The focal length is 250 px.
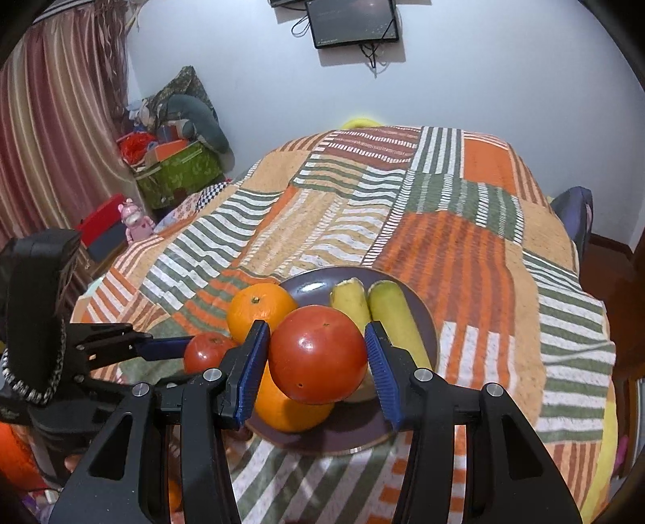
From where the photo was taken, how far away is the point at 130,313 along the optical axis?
0.31m

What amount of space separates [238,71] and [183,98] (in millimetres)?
389

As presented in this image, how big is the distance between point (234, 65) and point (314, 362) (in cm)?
158.5

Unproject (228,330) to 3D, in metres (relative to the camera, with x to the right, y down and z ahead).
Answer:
(-0.094, 0.068, 0.252)

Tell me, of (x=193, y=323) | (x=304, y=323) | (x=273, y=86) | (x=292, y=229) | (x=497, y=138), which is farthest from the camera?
(x=273, y=86)

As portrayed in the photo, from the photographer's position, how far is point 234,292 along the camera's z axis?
0.30m

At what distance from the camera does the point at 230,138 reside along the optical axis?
1.40 meters

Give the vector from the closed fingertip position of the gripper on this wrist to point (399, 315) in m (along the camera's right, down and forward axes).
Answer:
(0.065, 0.001, 0.055)

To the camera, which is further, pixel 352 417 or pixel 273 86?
pixel 273 86

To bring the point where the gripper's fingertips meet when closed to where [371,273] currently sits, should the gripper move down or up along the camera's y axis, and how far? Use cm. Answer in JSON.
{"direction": "up", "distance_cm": 3.0}

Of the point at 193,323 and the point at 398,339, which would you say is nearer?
the point at 398,339

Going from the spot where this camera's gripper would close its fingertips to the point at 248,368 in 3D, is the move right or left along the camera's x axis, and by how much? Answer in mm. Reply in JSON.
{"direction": "left", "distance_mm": 24}

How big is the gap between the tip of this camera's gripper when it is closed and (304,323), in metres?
0.03

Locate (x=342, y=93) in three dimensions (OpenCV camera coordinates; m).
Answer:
(0.135, -0.866, 1.019)

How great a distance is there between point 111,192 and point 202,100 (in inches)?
33.49

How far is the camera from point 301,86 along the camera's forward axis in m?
1.05

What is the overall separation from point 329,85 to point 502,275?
47.85 inches

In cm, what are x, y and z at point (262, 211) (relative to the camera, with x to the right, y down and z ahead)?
(-9.3, -9.9, 42.8)

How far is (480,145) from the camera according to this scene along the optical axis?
0.42m

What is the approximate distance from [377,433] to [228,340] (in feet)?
0.43

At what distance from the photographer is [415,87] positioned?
867mm

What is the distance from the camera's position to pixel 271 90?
1106 mm

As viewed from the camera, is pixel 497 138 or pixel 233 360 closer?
pixel 233 360

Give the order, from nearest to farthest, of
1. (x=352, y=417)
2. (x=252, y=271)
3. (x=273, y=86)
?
1. (x=352, y=417)
2. (x=252, y=271)
3. (x=273, y=86)

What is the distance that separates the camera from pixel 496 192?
1.064 feet

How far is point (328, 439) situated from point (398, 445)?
52 mm

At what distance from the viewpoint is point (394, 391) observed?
69 mm
